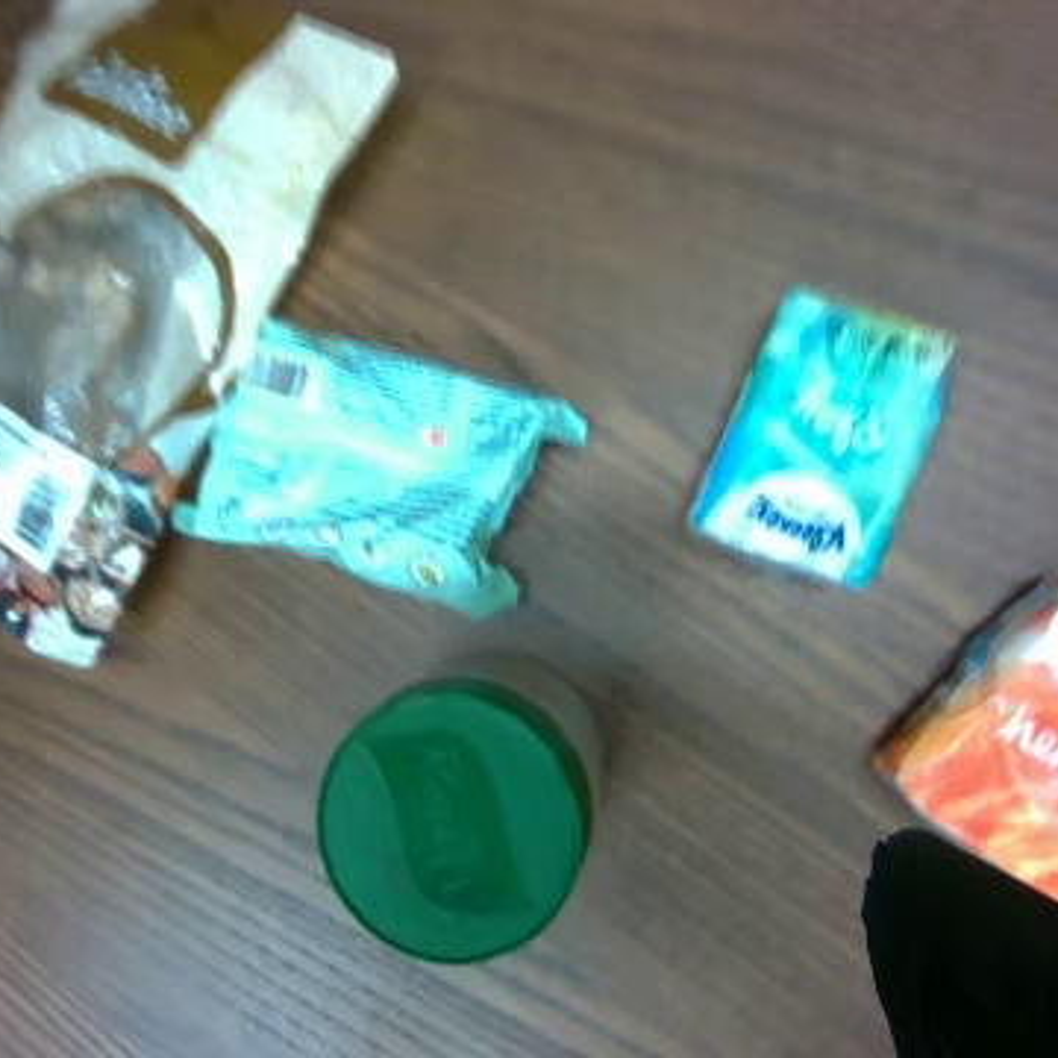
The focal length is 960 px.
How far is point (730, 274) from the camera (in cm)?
29.9
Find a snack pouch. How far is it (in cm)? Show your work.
Pixel: (368, 474)
Endpoints: (353, 572), (413, 360)
Span in the image = sqrt((413 - 353)^2 + (572 - 360)^2) = 220 px
True span: about 6.9 cm
Distance from the camera = focal length * true span / span in the image = 960 * 6.9 / 220 = 30.1 cm
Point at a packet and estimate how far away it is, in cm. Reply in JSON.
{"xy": [1041, 750], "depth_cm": 24.9}
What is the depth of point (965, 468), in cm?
28.0
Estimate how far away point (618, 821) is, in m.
0.300
